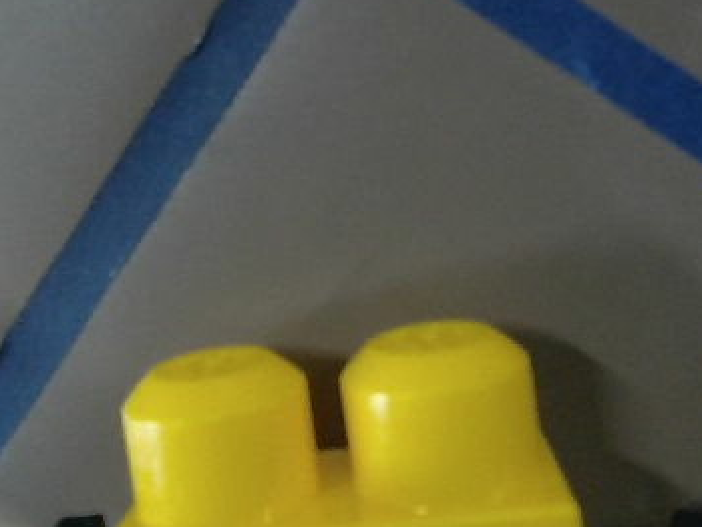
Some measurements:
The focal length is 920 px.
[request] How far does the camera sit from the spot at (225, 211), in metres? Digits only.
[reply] 0.146
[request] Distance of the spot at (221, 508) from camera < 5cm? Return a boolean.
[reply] False
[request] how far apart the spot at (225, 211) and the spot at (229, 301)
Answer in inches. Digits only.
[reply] 0.6
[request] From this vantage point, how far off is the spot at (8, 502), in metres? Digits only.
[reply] 0.156
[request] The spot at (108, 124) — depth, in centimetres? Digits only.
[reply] 14.5
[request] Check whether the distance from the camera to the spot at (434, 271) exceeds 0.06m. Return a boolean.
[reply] True
